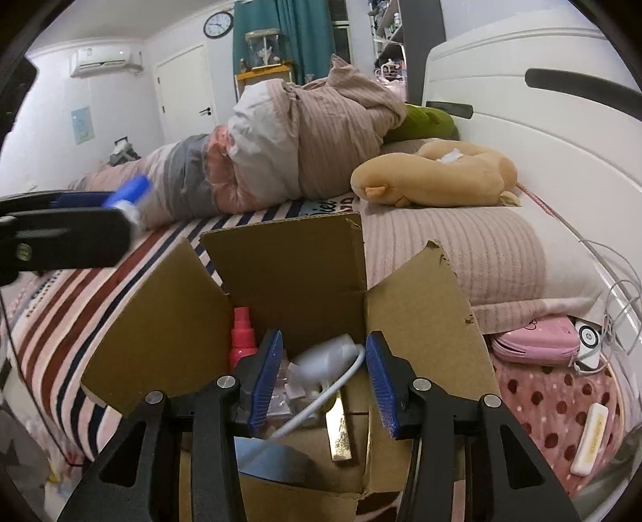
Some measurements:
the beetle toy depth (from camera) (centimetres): not in the image
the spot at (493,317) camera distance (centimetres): 22.8
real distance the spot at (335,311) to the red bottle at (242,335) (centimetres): 8.9
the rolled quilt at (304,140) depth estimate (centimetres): 51.1
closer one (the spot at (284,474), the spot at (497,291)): spot at (284,474)
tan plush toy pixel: (433,172)
